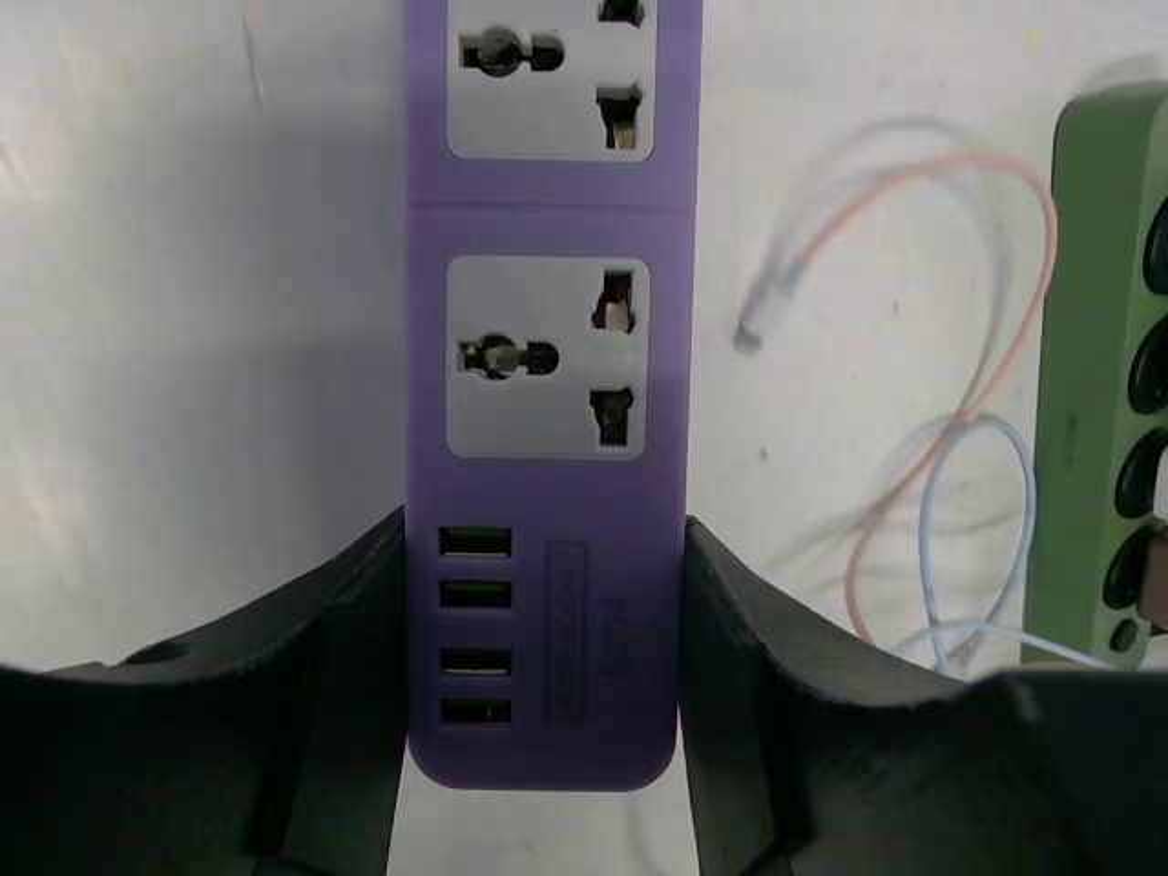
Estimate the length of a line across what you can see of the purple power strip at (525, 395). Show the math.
True size ≈ 4.7 cm
Opposite edges: (408, 395), (689, 396)
Apparent size = sqrt((689 - 408)^2 + (396 - 395)^2) = 281 px
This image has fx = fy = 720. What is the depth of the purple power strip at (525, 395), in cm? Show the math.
Distance = focal length * true size / apparent size = 720 * 4.7 / 281 = 12.0 cm
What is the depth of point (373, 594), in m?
0.105
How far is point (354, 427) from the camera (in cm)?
15.9
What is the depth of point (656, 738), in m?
0.126
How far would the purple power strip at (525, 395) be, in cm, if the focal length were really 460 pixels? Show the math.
Distance = focal length * true size / apparent size = 460 * 4.7 / 281 = 7.7 cm
